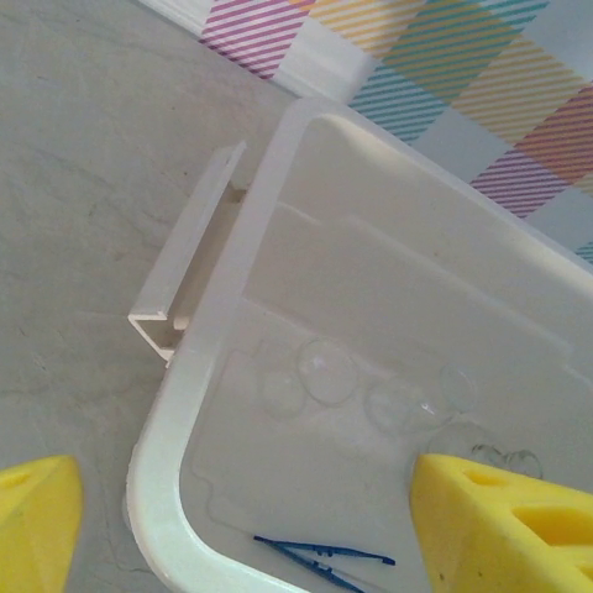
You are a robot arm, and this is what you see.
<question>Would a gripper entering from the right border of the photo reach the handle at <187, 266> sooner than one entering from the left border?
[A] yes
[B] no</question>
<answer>[B] no</answer>
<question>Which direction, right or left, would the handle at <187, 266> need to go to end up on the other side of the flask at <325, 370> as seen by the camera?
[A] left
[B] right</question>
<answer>[B] right</answer>
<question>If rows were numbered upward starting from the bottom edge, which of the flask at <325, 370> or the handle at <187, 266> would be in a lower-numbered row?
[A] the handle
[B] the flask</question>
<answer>[B] the flask</answer>
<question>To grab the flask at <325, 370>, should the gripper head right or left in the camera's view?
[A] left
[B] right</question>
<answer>[B] right</answer>
